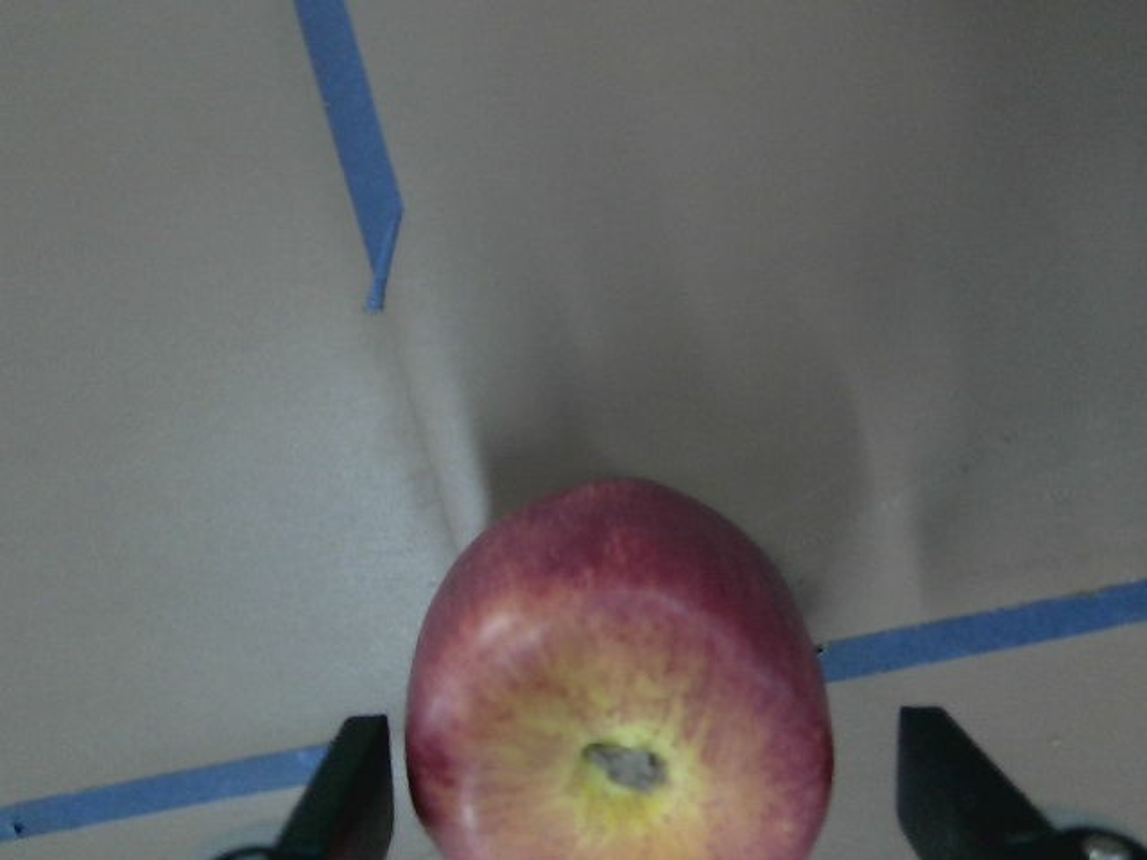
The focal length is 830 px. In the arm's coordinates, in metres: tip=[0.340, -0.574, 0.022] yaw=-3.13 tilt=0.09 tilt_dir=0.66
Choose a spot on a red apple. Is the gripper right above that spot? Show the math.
Red apple: at (619, 688)
Where the gripper would land: (639, 732)
Offset right in the image ≈ -0.003 m
Offset up in the image ≈ 0.026 m
Image right, in the arm's axes = (cos(yaw), sin(yaw)) = (cos(-3.13), sin(-3.13)) = (-1.000, -0.012)
Image up, in the arm's axes = (-sin(yaw), cos(yaw)) = (0.012, -1.000)
Move = offset right × image right + offset up × image up = -0.003 × (-1.000, -0.012) + 0.026 × (0.012, -1.000) = (0.003, -0.026) m
New position = tip + move = (0.340, -0.574) + (0.003, -0.026) = (0.343, -0.600) m
Distance to move = √(0.003² + (-0.026)²) = 0.026 m
Lined up (within 0.02 m)? 0.026 ≥ 0.02, so no
